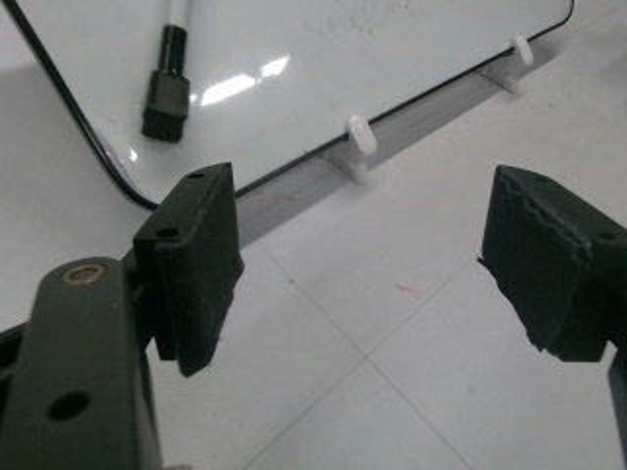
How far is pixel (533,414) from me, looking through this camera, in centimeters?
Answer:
17.8 cm
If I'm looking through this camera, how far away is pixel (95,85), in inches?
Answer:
6.7 in
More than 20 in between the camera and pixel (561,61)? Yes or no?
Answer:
no
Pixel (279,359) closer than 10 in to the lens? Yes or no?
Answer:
yes
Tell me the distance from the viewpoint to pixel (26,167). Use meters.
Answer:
0.231 m
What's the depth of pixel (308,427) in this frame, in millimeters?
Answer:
167 mm
